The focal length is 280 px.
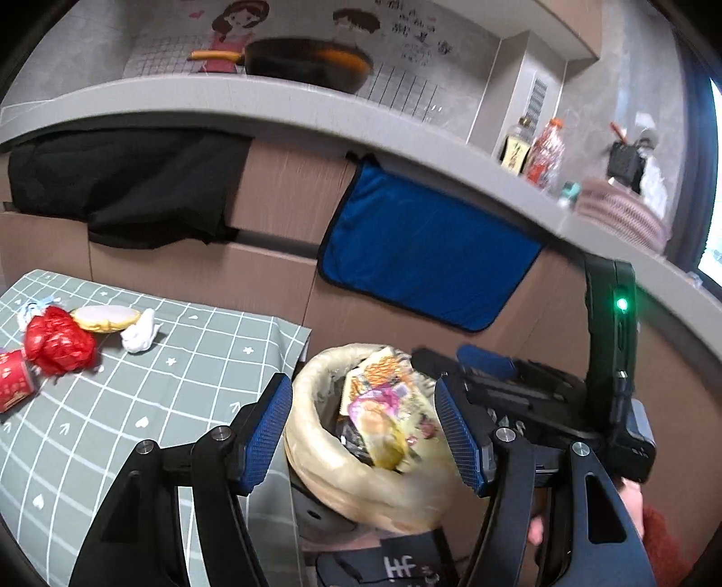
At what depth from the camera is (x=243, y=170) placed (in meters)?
0.32

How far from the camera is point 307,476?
234 mm

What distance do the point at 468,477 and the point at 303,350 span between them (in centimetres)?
40.6

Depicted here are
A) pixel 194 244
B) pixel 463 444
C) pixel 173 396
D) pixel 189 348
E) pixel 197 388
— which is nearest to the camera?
pixel 463 444

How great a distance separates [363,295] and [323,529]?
35.9 centimetres

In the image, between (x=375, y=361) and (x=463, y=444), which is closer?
(x=463, y=444)

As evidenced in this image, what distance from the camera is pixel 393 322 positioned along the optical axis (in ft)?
1.57

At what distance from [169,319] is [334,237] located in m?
0.27

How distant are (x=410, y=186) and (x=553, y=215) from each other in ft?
0.90

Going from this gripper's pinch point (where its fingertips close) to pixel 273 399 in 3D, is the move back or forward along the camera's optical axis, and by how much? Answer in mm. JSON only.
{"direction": "back", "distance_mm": 36}

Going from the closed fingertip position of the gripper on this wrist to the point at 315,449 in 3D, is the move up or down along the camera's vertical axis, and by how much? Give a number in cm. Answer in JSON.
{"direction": "down", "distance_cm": 10.3}

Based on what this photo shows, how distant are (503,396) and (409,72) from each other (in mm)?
990

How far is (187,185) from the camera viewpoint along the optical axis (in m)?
0.28

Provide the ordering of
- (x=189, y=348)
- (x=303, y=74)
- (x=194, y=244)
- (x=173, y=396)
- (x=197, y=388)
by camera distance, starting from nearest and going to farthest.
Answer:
(x=173, y=396) → (x=197, y=388) → (x=189, y=348) → (x=194, y=244) → (x=303, y=74)

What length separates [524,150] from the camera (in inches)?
23.40

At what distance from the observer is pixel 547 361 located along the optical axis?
419mm

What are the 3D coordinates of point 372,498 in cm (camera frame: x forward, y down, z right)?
(21.5, 18.1, 1.0)

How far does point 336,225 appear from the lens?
1.192ft

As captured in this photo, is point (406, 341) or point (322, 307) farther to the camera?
point (406, 341)

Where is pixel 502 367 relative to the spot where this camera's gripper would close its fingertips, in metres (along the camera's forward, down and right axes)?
(0.074, 0.016, 0.116)

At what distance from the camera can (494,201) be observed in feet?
1.29

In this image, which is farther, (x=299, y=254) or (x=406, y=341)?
(x=406, y=341)

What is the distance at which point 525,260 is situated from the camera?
451 mm

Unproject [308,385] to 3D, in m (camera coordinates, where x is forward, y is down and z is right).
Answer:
(0.305, 0.092, -0.061)

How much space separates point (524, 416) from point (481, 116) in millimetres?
1023

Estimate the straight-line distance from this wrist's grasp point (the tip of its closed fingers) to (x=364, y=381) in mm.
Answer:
248

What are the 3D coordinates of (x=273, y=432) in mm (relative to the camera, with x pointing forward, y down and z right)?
(90, 46, -32)
